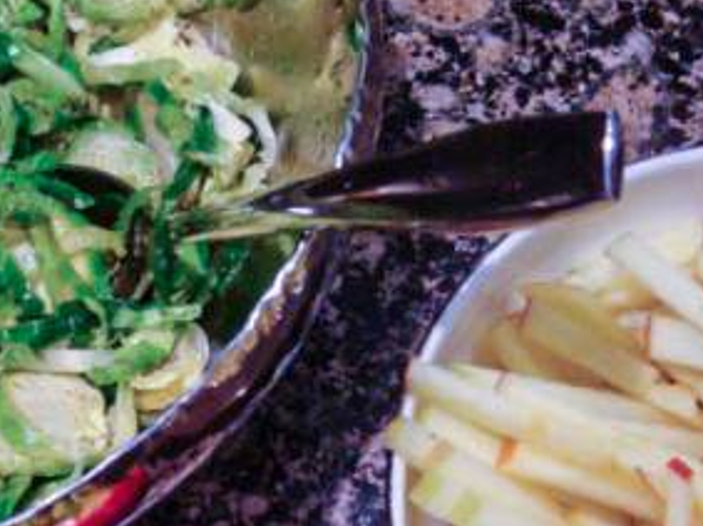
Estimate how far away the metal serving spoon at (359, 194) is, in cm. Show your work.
Edge pixels: (98, 222), (626, 165)
True size parallel to the image plane ≈ 10.9 cm
Size in pixels = √((626 − 98)² + (222 − 165)²) = 531 px
Focal length ≈ 1470 px
Distance from the camera = focal length × true size / size in pixels = 1470 × 10.9 / 531 = 30.2 cm
